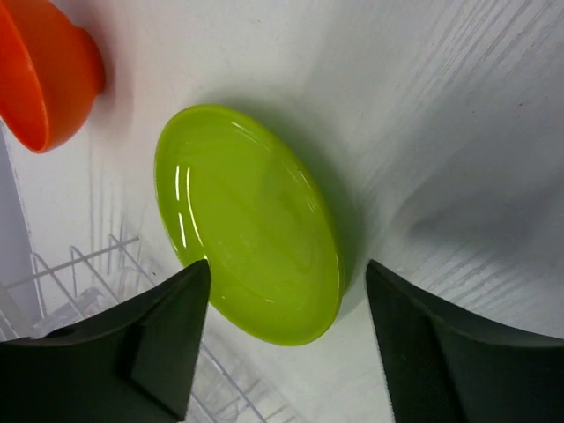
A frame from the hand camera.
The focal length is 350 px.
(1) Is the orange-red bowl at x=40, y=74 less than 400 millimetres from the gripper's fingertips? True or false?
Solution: true
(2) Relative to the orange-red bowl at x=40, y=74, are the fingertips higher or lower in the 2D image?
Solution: lower
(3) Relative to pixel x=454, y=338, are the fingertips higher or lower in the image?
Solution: higher
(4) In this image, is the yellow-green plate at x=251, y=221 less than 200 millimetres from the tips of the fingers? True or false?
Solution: true
